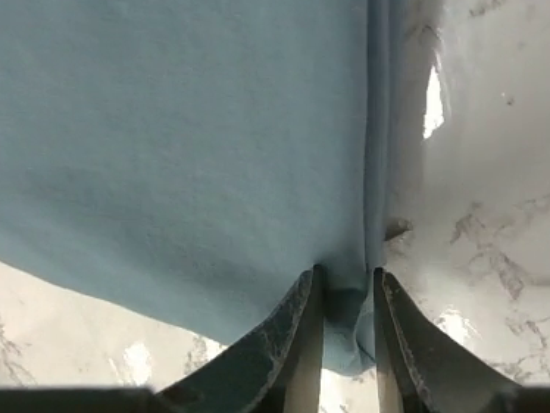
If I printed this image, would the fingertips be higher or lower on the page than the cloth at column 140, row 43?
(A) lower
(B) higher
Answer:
(A) lower
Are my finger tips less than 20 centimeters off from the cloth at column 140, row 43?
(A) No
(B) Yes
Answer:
(B) Yes
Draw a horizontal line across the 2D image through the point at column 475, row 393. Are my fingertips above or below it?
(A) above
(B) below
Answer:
(A) above
